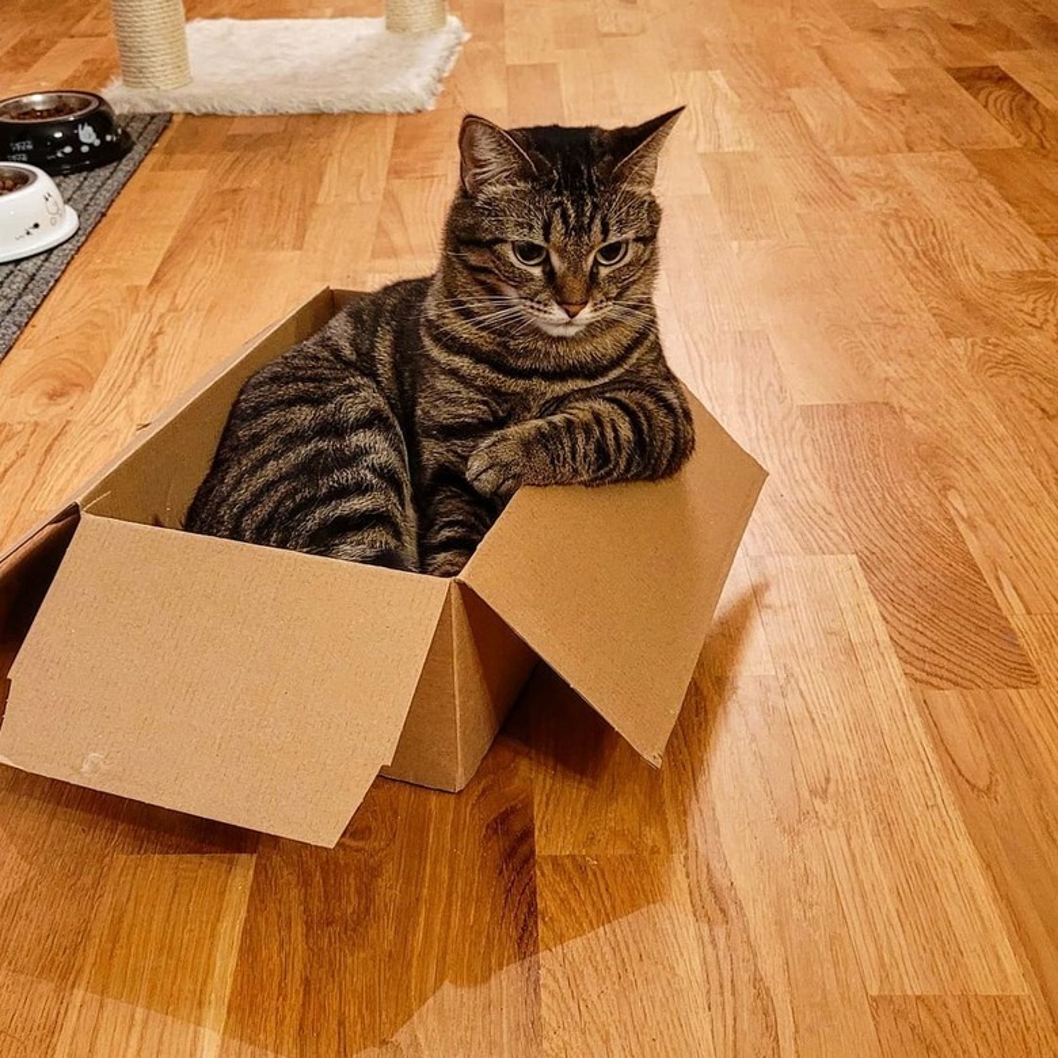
estimated width of the cat located at (469,365)	16cm.
real length of the white fluffy mat	43cm.
the white fluffy mat/the cat located at (469,365) farther from lens	The white fluffy mat.
